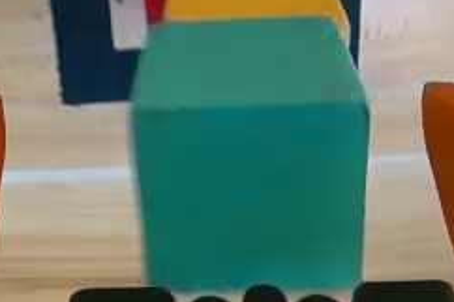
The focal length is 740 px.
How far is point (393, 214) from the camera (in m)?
0.27
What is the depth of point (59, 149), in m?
0.27
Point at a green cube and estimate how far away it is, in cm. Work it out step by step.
Location: (252, 115)
Edge pixels: (134, 155), (366, 152)
Apparent span = sqrt((366 - 134)^2 + (155 - 152)^2) = 232 px
Actual span ≈ 3.6 cm
Depth = focal length * actual span / apparent span = 740 * 3.6 / 232 = 11.5 cm
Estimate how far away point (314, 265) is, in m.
0.12
